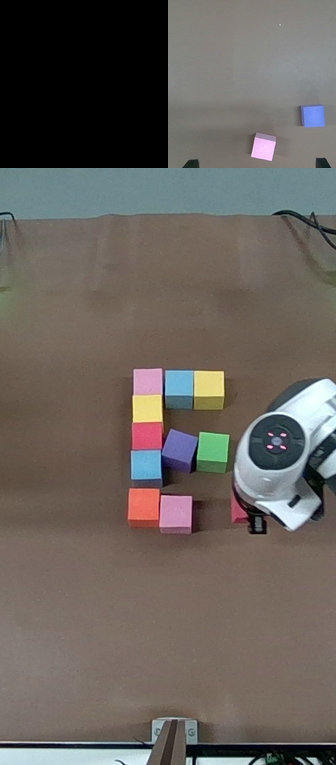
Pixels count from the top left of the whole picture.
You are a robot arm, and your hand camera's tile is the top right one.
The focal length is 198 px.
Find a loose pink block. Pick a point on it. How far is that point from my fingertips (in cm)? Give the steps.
Where the fingertips would meet: at (257, 162), depth ≈ 16.4 cm
Loose pink block: at (263, 147), depth ≈ 58.2 cm
Ahead = object depth − fingertip depth = 58.2 − 16.4 = 41.8 cm
Right of the fingertips ≈ -1.0 cm
Down from the fingertips ≈ 10.9 cm
Total distance = √(ahead² + right² + down²) = √(41.8² + (-1.0)² + 10.9²) = 43.2 cm
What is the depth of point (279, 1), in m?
0.623
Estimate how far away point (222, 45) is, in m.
0.628
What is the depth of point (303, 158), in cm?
63.7
